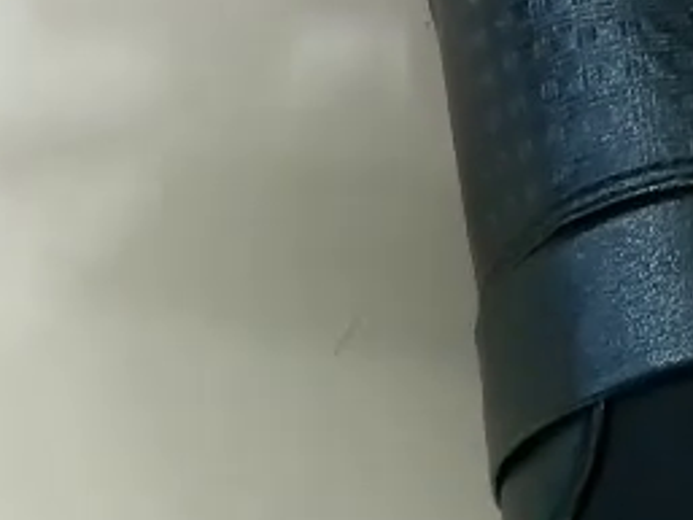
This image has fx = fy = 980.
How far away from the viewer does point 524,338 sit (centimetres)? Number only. 12.7
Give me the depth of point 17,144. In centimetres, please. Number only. 18.9
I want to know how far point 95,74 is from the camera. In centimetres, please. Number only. 18.6
